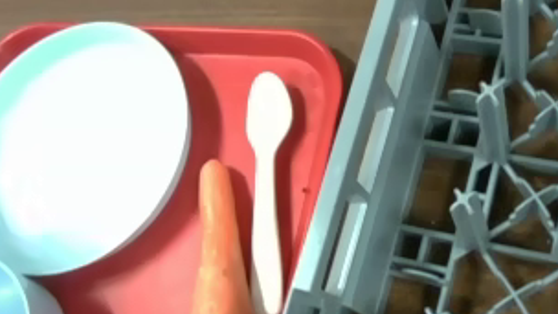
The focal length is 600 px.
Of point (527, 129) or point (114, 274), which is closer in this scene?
point (527, 129)

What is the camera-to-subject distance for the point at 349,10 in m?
0.412

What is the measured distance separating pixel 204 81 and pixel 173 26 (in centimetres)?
4.6

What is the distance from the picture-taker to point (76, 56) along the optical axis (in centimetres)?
47.7

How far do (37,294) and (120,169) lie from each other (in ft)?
0.309

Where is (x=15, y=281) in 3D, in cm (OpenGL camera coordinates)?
(-15.8, -7.7, -39.1)

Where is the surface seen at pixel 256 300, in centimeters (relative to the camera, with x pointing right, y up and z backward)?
(-1.2, -8.3, -34.6)

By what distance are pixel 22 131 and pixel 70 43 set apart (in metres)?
0.073

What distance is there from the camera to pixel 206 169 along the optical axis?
1.265 feet

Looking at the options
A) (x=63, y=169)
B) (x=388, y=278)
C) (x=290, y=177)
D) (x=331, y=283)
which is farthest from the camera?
(x=63, y=169)

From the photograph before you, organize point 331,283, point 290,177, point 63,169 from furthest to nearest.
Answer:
point 63,169 > point 290,177 > point 331,283

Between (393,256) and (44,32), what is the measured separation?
33.3 centimetres

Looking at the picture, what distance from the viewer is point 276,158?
38.5cm

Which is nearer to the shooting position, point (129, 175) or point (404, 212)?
point (404, 212)

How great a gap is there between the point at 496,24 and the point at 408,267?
0.155m

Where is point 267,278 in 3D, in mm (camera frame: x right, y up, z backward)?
(-6, -71, -348)

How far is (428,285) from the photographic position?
0.316 m

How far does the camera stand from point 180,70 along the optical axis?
1.467 ft

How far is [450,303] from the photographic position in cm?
30.7

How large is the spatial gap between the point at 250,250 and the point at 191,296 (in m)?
0.048

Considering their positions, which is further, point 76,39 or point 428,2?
point 76,39

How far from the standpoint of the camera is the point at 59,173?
17.68 inches

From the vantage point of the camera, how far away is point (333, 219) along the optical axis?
25.6 centimetres
